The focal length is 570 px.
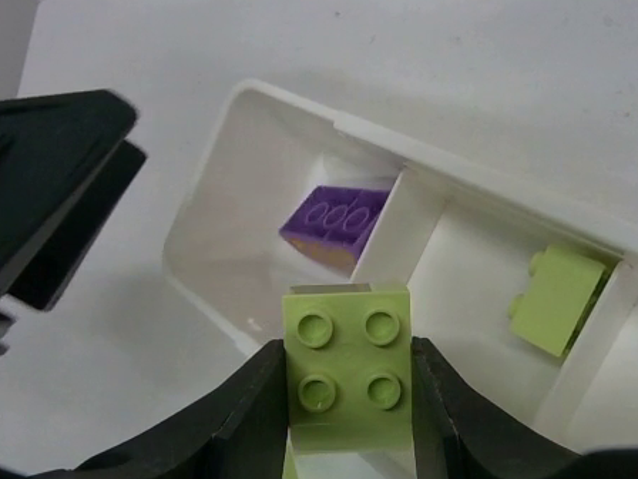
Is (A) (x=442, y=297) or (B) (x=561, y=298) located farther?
(A) (x=442, y=297)

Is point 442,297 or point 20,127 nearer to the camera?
point 20,127

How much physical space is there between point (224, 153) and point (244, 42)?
130 mm

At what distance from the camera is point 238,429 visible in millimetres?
88

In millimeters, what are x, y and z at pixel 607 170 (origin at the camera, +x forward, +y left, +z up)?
(201, -107, 26)

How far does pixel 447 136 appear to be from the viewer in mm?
250

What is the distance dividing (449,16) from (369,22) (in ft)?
0.159

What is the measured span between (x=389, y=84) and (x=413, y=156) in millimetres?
107

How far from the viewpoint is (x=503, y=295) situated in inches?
8.36

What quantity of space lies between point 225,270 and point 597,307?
0.587ft

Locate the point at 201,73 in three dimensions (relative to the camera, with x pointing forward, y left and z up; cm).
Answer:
(38.8, 7.7, 10.9)

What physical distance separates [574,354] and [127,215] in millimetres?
337

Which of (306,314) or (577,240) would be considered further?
(577,240)

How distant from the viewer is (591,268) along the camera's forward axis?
0.161 m

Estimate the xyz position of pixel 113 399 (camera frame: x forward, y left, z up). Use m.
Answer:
(0.382, 0.137, -0.108)

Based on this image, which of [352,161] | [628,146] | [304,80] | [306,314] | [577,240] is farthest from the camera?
[304,80]

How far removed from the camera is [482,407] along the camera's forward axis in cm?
9.1

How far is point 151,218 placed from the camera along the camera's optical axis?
0.393m

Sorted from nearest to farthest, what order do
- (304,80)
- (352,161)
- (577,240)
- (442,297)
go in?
1. (577,240)
2. (442,297)
3. (352,161)
4. (304,80)

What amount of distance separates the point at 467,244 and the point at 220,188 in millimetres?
118

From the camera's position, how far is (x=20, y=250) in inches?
6.61

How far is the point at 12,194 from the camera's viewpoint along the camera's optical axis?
17.2 cm

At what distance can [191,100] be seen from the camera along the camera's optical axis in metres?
0.390
